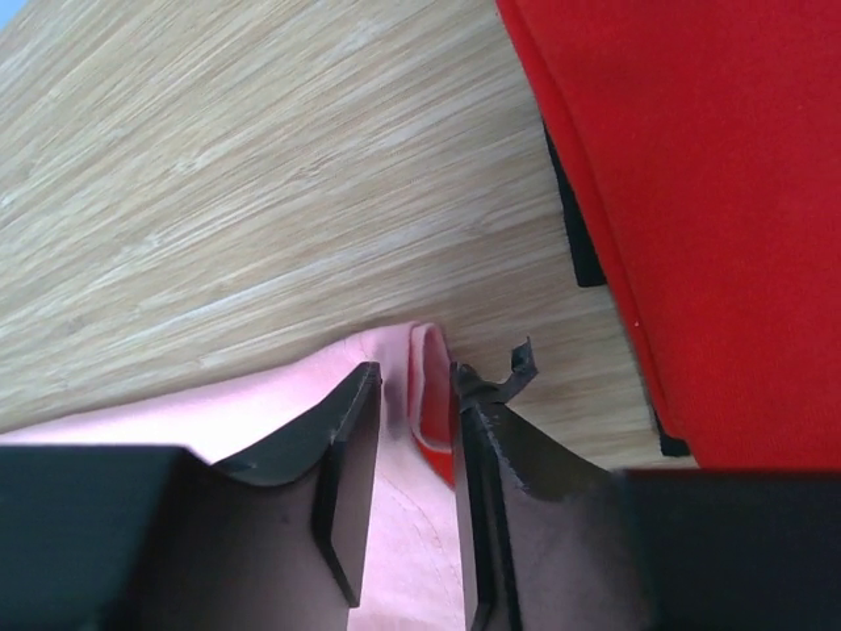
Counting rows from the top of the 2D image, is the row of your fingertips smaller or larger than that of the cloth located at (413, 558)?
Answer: smaller
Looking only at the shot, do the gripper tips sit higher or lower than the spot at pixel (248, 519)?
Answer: higher
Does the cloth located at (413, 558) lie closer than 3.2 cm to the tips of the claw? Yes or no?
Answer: no
